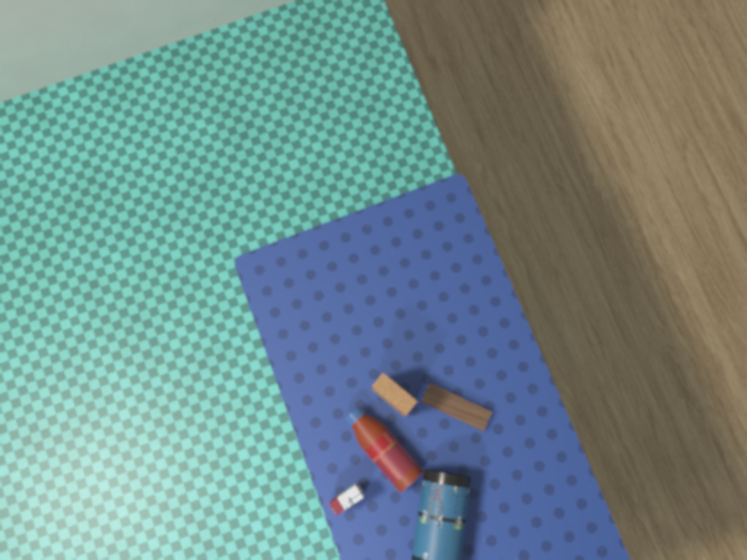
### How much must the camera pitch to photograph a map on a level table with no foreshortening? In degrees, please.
11

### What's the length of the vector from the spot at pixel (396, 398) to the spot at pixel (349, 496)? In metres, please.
0.152

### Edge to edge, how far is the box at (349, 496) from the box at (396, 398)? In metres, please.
0.117

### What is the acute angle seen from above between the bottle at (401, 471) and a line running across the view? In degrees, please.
49

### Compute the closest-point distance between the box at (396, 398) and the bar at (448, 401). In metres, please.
0.010

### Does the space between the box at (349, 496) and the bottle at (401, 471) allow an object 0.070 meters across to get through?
No

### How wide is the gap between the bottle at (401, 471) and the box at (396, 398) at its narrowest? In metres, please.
0.028

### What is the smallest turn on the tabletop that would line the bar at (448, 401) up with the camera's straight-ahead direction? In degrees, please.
63

